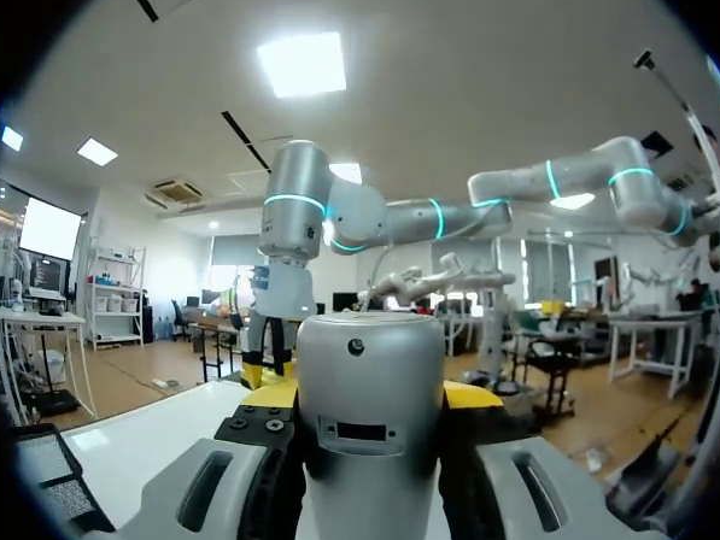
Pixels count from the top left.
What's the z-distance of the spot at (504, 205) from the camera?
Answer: 555 mm from the camera.
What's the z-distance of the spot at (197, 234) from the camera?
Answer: 5091 mm from the camera.
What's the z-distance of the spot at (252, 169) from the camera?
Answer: 2960 mm from the camera.
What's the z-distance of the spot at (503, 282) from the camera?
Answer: 1742 mm from the camera.
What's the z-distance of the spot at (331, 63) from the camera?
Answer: 1367 mm from the camera.
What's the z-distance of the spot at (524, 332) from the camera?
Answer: 1943 mm from the camera.
